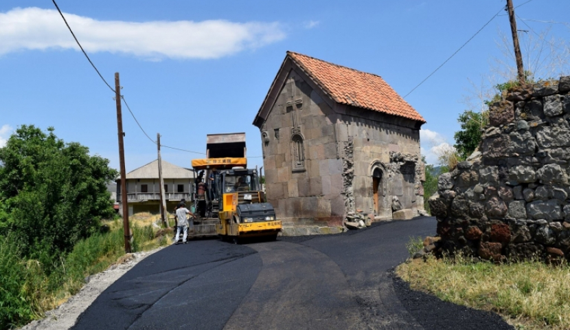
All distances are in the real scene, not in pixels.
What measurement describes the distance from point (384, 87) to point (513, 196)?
18.3m

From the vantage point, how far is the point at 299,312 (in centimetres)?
771

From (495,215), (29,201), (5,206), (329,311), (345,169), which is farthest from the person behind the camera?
(5,206)

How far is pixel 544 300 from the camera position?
242 inches

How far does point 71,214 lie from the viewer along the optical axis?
27.9 metres

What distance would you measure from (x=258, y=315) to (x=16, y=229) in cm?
2337

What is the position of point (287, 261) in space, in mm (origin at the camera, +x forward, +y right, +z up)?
(13172, 62, -2494)

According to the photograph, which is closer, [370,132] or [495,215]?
[495,215]

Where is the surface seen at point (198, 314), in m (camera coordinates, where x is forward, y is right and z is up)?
(8.08, -1.37, -2.37)

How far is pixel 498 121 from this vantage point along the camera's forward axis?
8.95 m

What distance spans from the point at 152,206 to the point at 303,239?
54.3m

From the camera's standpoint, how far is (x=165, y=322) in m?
7.81

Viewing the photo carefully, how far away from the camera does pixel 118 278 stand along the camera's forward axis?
12844 millimetres

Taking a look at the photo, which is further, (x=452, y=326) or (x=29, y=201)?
(x=29, y=201)

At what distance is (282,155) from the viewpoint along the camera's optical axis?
2288 cm

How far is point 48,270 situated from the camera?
19.7 m

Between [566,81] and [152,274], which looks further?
[152,274]

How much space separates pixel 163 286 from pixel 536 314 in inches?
295

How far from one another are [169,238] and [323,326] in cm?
1721

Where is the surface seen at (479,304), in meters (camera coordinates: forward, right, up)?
(6.79, 2.59, -1.85)

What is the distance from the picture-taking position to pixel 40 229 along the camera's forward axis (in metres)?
26.8

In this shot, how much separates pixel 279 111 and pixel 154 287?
13390mm

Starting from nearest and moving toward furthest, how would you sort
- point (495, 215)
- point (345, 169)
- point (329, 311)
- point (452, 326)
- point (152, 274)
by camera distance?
point (452, 326)
point (329, 311)
point (495, 215)
point (152, 274)
point (345, 169)
